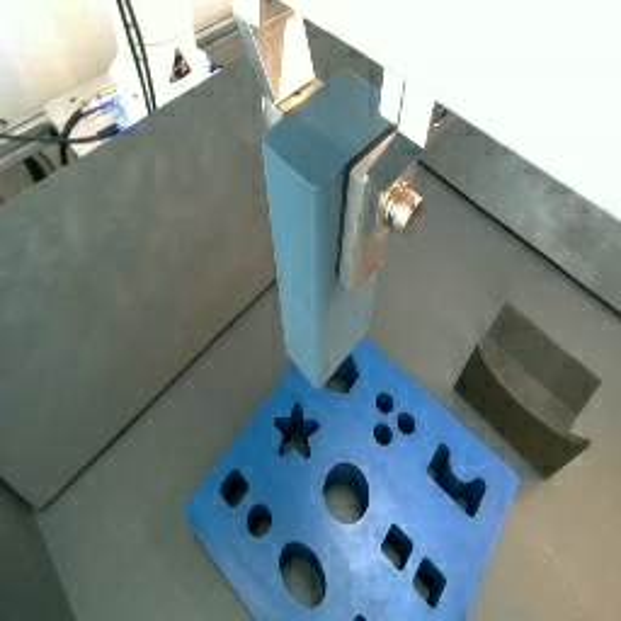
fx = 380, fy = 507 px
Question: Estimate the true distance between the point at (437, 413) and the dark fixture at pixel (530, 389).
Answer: Roughly 14.8 centimeters

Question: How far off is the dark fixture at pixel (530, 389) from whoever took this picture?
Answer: Roughly 45.0 centimeters

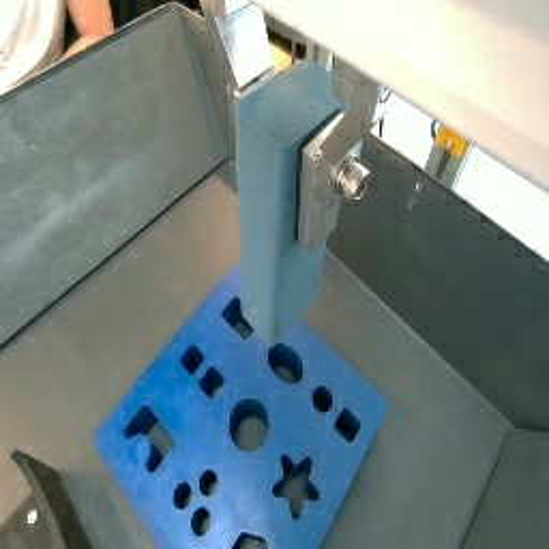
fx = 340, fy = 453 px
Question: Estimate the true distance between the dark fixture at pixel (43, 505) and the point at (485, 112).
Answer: Roughly 40.4 centimeters

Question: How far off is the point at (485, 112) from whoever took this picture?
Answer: Roughly 6.2 centimeters

